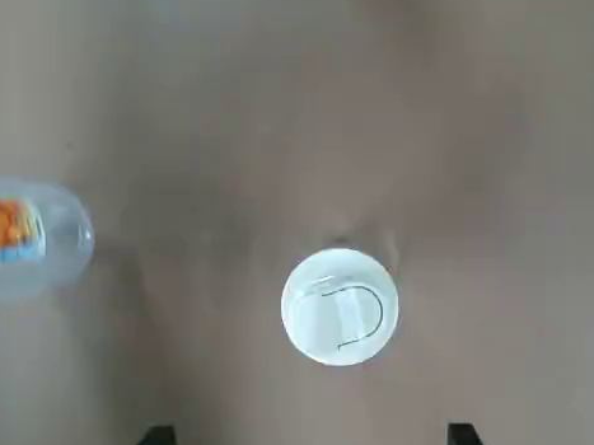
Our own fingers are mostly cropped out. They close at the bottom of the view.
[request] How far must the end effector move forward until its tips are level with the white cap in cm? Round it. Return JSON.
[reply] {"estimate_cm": 6}
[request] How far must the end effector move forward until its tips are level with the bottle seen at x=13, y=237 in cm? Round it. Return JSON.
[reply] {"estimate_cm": 21}
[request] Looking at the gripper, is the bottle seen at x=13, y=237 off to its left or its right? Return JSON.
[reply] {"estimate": "left"}
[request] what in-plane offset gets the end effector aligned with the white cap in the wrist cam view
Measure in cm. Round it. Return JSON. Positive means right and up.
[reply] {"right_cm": 1, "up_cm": 3}
